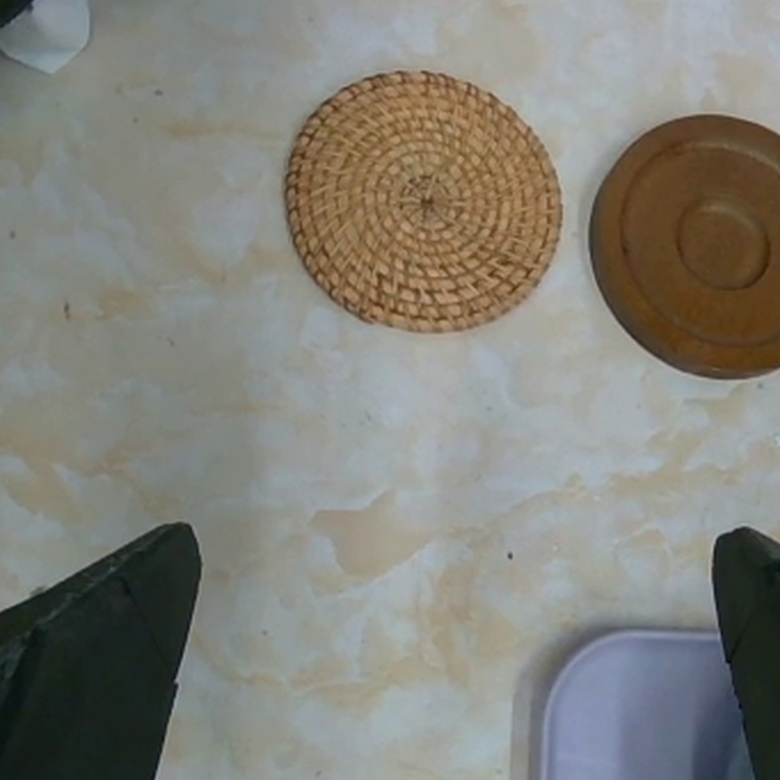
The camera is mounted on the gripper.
Query: If this photo were rotated 180 degrees, would the brown disc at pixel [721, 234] end up right of centre?
Result: no
Query: If air were blown at the brown disc from the outside inward toward the photo's middle, which way would the brown disc be pushed, right or left?
Result: left
